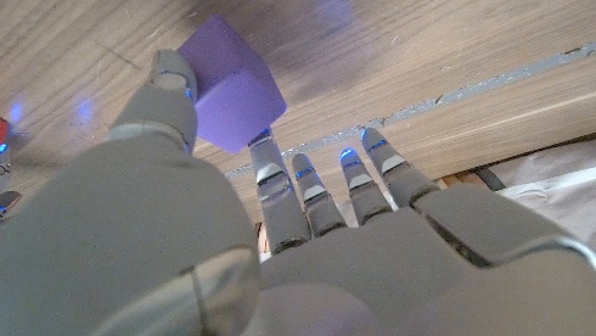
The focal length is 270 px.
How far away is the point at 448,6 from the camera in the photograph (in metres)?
0.167

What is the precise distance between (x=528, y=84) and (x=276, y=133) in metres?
0.258

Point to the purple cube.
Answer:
(234, 85)

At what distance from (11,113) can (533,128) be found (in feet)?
1.785

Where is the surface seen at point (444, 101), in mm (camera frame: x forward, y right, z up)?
(263, 150, 62)

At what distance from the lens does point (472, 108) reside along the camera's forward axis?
0.276 metres

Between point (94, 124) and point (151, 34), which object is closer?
point (151, 34)

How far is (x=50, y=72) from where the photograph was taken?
0.208m

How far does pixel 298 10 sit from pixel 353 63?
6.2 centimetres

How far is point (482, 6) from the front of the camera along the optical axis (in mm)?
168

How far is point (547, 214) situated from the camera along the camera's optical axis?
363mm

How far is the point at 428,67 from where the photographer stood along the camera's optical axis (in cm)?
21.8

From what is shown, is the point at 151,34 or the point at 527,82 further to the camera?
the point at 527,82

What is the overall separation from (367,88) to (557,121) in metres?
0.278

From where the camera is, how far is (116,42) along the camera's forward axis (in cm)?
18.5

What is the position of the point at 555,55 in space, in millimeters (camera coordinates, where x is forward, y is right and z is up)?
(210, 221, 89)

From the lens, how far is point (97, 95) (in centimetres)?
23.1

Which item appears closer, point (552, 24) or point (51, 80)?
point (552, 24)
